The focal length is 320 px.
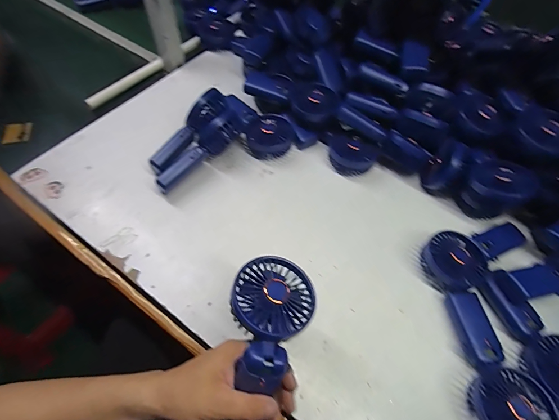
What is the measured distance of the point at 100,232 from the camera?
48.6 centimetres

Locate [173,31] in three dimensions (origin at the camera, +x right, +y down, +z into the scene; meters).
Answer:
(-0.230, -0.387, 0.691)

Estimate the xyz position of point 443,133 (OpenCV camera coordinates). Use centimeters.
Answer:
(28.1, -13.1, 54.4)

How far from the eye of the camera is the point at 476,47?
0.626 metres

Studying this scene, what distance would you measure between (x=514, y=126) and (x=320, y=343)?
455mm

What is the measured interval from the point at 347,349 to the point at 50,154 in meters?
0.598

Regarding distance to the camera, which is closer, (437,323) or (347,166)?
(437,323)

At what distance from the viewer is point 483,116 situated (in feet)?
1.724

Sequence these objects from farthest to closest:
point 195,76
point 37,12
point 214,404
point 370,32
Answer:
point 37,12 → point 195,76 → point 370,32 → point 214,404

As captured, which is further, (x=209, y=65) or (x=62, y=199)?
(x=209, y=65)

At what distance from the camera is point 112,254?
1.546 ft

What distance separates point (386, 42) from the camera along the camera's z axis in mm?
599

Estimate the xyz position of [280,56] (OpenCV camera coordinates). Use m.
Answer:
(0.003, -0.326, 0.677)

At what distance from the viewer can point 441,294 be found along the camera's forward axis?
461mm

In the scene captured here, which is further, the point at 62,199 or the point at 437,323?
the point at 62,199

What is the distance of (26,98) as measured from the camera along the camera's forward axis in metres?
0.697

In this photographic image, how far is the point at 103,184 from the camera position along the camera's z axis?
543 millimetres

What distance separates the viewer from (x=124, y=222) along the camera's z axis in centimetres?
50.1

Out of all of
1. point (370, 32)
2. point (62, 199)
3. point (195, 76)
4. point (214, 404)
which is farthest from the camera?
point (195, 76)

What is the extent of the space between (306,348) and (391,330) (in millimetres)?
120

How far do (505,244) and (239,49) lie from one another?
26.51 inches

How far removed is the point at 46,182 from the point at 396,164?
0.609 metres

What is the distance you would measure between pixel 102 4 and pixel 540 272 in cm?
124.9
